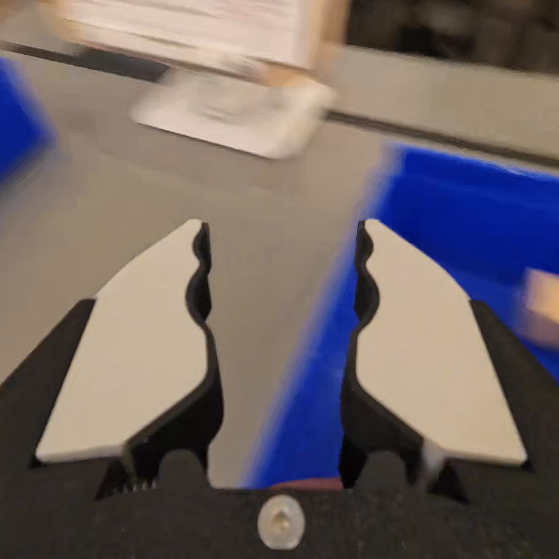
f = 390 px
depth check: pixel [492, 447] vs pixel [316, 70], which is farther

pixel [316, 70]

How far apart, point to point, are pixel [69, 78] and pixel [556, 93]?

28.0 in

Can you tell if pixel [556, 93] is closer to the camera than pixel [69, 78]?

yes

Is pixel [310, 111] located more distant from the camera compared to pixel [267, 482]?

yes

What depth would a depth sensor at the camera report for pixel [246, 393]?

12.7 in

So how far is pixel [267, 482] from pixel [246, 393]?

4.6 in

